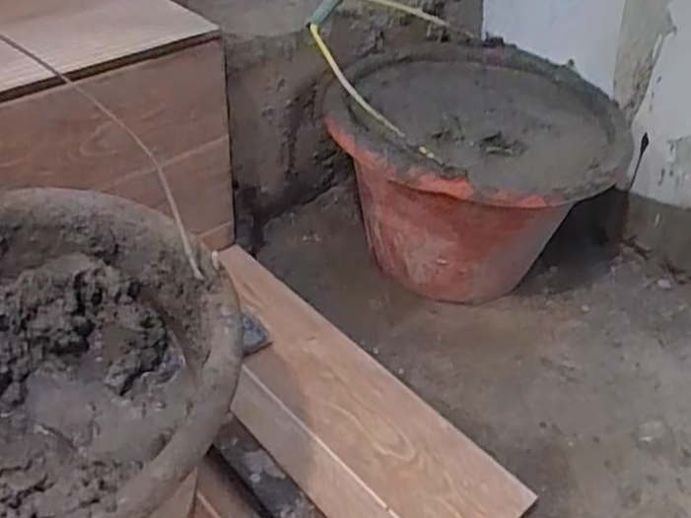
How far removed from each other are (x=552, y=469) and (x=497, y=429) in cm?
5.9

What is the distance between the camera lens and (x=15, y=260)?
1.676 ft

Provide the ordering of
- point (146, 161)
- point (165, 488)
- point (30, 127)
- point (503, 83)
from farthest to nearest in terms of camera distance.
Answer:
point (503, 83) > point (146, 161) > point (30, 127) > point (165, 488)

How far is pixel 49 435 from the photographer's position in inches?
17.49

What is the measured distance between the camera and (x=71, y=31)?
24.76 inches

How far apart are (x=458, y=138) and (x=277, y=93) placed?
0.660ft

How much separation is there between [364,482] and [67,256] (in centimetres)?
28.7

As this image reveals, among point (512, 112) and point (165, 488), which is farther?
point (512, 112)

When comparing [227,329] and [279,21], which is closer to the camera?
[227,329]

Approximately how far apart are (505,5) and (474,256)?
1.039 ft

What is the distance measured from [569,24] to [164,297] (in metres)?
0.591

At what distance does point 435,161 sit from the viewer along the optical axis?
0.609 meters

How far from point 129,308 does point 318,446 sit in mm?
197

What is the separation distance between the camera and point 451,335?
28.72 inches

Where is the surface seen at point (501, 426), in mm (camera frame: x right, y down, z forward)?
(144, 155, 644)

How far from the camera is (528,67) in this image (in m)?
0.784

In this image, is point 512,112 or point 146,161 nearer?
point 146,161

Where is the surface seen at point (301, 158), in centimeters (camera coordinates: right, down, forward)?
(-5.2, -11.7, 81.1)

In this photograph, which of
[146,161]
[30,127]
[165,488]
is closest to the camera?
[165,488]

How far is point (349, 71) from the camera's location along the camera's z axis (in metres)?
0.765

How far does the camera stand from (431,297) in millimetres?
760

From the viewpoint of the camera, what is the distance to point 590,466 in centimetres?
61.5

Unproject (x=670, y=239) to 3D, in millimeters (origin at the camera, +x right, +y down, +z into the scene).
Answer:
(365, -22, 783)
